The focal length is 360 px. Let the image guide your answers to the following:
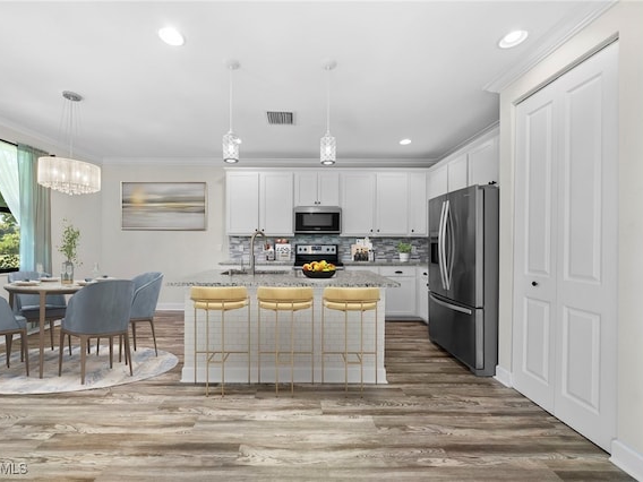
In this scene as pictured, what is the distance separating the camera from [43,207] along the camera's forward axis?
4563 mm

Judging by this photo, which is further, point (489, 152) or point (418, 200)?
point (418, 200)

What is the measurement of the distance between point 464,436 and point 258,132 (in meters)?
3.83

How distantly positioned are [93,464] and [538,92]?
3.76m

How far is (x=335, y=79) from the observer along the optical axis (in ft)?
10.2

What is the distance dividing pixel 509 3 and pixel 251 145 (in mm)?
3616

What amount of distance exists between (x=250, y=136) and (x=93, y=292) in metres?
2.68

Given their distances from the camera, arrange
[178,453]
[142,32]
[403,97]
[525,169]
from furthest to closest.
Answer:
[403,97] → [525,169] → [142,32] → [178,453]

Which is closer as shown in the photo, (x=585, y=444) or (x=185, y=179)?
(x=585, y=444)

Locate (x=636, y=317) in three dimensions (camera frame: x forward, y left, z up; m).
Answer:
(1.89, -1.60, -0.39)

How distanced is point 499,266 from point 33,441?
141 inches

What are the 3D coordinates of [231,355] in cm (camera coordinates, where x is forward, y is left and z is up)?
(309, 78, -99)

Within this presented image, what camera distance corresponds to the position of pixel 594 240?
7.22ft

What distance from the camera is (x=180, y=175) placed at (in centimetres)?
601

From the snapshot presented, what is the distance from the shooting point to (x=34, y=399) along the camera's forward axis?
8.67 ft

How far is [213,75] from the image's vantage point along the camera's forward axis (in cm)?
301

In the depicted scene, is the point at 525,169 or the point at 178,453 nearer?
the point at 178,453

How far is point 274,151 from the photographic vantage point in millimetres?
5419

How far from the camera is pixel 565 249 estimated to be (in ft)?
7.96

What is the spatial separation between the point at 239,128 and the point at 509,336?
3.60 meters

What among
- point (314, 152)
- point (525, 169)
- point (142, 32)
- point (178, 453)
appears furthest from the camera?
point (314, 152)

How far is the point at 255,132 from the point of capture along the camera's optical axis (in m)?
4.55

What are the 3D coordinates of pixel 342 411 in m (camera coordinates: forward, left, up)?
(2.56, -0.14, -1.20)
